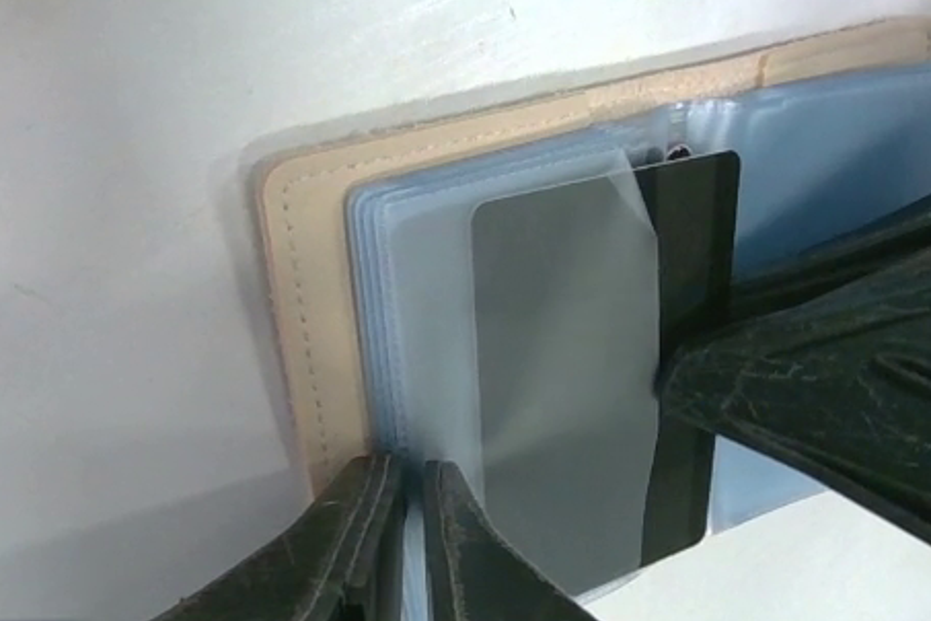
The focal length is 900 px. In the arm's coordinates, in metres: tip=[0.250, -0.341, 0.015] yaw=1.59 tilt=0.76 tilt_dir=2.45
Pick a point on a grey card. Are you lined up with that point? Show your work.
Grey card: at (568, 290)
Where the gripper would land, going straight down: (389, 461)
Gap right in the image: about 0.030 m
Gap up in the image: about 0.029 m
Image right, in the arm's axes = (cos(yaw), sin(yaw)) = (cos(1.59), sin(1.59)) = (-0.019, 1.000)
Image up, in the arm's axes = (-sin(yaw), cos(yaw)) = (-1.000, -0.019)
Move = gap right * image right + gap up * image up = 0.030 * (-0.019, 1.000) + 0.029 * (-1.000, -0.019) = (-0.030, 0.029) m
New position = tip + move = (0.250, -0.341) + (-0.030, 0.029) = (0.220, -0.312) m
Distance to move = sqrt((-0.030)^2 + 0.029^2) = 0.042 m
Lined up (within 0.02 m)? 0.042 >= 0.02, so no
